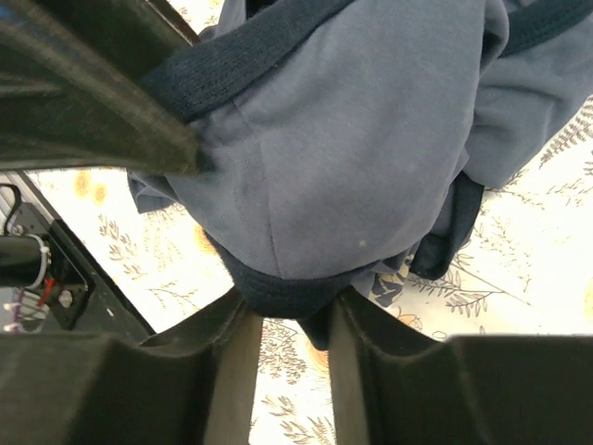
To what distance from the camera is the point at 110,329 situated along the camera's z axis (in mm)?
386

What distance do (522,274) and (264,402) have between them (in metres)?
0.203

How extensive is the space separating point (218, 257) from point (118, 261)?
0.138m

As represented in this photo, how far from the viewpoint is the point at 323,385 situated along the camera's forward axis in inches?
10.22

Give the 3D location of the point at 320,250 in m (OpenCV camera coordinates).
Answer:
(0.006, 0.006, 0.098)

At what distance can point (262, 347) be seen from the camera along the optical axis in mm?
287

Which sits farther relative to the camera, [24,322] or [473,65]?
[24,322]

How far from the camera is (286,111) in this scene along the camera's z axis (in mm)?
94

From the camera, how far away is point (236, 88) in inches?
3.69

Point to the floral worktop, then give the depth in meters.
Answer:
(519,278), 0.208 meters

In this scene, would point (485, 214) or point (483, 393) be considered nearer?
point (483, 393)

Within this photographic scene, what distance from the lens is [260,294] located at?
0.102m

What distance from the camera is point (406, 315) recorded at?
0.775ft

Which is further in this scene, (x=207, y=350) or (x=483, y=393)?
(x=207, y=350)

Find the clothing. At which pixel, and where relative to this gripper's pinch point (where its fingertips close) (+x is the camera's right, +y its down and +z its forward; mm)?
(352,158), offset (16, -37, -57)

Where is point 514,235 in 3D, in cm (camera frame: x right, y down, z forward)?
(12.7, 0.5, 21.1)

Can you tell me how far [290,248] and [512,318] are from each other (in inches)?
6.86

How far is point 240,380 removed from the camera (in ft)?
0.275

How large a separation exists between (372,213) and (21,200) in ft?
1.844
